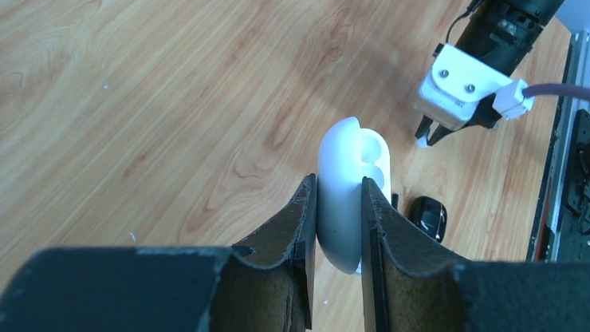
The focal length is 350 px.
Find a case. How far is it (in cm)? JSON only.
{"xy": [351, 180], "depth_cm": 13.4}
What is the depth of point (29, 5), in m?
0.28
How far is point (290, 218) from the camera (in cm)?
9.7
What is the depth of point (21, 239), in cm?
23.7
